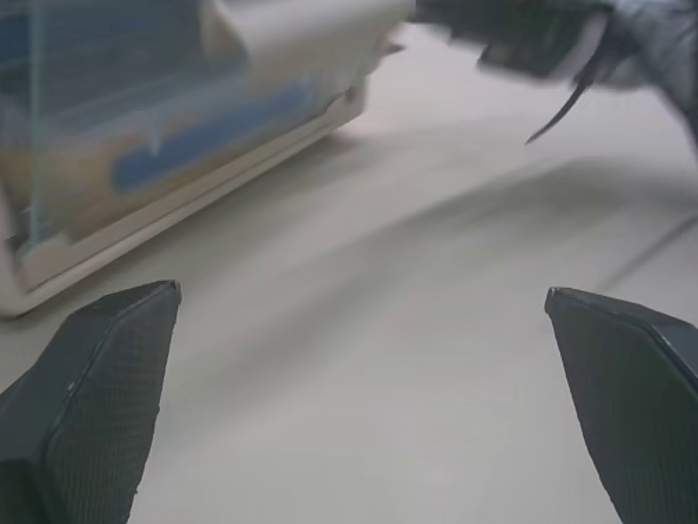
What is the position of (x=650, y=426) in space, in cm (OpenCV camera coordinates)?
(4.0, 2.2, 7.4)

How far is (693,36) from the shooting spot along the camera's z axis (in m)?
0.315

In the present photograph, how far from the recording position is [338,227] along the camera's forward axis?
0.322m

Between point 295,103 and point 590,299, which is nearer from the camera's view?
point 590,299

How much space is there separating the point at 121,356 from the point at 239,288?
200 millimetres

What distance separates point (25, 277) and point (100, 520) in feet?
0.658

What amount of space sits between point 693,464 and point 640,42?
331 millimetres

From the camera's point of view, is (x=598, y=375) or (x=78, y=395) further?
(x=598, y=375)

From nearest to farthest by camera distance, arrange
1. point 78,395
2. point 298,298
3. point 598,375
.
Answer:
point 78,395
point 598,375
point 298,298

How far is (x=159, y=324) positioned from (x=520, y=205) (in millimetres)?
298

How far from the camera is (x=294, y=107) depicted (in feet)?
1.126

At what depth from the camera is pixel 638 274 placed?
299 millimetres

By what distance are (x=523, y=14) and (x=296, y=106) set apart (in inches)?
5.56

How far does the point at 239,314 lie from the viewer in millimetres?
256

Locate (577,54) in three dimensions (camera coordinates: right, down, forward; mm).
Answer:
(132, -120, 321)

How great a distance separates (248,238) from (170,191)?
0.050m

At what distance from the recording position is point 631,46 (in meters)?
0.332

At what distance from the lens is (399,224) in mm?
327

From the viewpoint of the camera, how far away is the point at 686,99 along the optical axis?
1.095 ft

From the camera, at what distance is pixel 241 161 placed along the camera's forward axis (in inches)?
12.67

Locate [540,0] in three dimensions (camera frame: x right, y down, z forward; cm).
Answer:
(10.5, -14.4, 30.5)

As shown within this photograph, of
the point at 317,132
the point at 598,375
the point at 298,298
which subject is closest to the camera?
the point at 598,375

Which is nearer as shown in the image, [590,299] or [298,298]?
[590,299]
